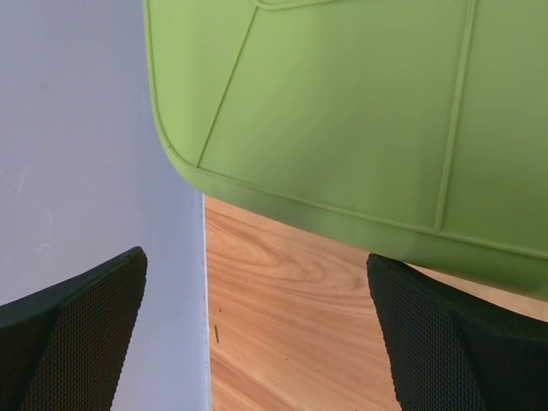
Which is the far one, the spot at pixel (x=457, y=230) or the spot at pixel (x=366, y=321)?
The spot at pixel (x=366, y=321)
30 centimeters — is the spot at pixel (x=390, y=112) closer than that to the camera?
Yes
Judging from the image, how far is the spot at pixel (x=283, y=363) from the spot at pixel (x=390, y=112)?
20.3 centimeters
